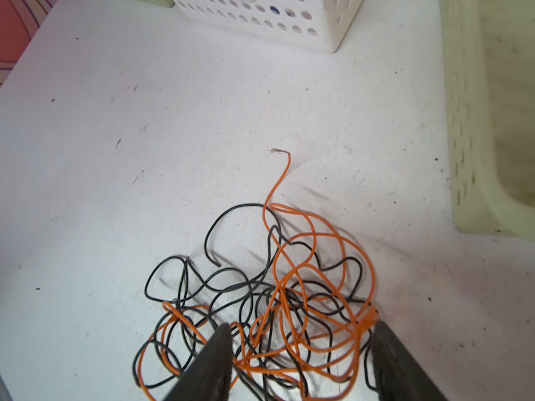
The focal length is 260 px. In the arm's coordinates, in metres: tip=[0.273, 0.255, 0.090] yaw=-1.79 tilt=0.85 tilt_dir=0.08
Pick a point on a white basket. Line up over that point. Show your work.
White basket: pixel (300, 6)
Where the gripper would land: (334, 314)
Offset right in the image ≈ -0.003 m
Offset up in the image ≈ 0.189 m
Image right, in the arm's axes = (cos(yaw), sin(yaw)) = (cos(-1.79), sin(-1.79)) = (-0.217, -0.976)
Image up, in the arm's axes = (-sin(yaw), cos(yaw)) = (0.976, -0.217)
Move = offset right · image right + offset up · image up = -0.003 · (-0.217, -0.976) + 0.189 · (0.976, -0.217) = (0.185, -0.038) m
New position = tip + move = (0.273, 0.255) + (0.185, -0.038) = (0.458, 0.217) m
Distance to move = √(0.185² + (-0.038)²) = 0.189 m
Lined up before the move (within 0.02 m)? 0.189 ≥ 0.02, so no
